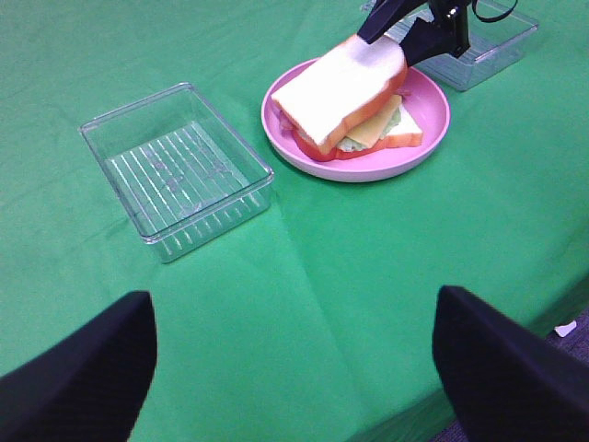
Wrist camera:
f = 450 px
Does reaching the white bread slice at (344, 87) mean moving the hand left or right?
right
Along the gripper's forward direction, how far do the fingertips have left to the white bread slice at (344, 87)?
39.7 centimeters
